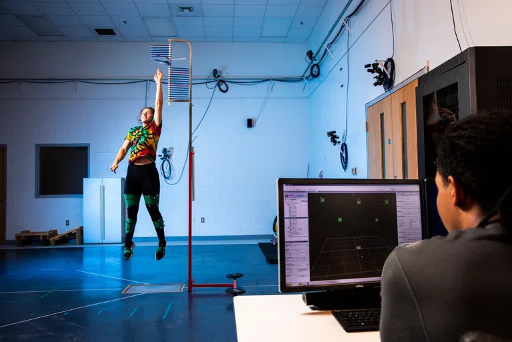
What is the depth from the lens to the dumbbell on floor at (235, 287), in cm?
380.1
